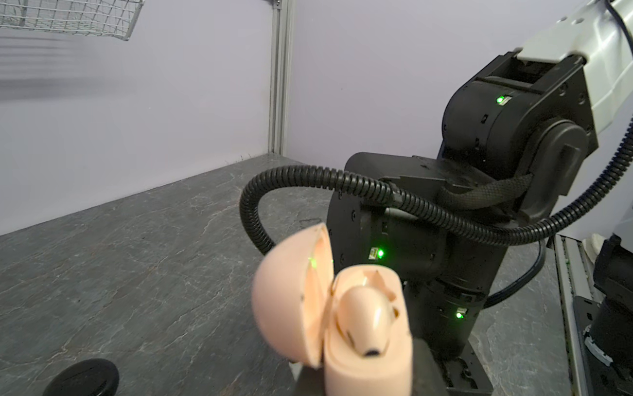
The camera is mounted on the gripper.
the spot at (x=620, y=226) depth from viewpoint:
316 mm
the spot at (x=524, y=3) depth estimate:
549 mm
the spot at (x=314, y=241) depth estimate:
84 mm
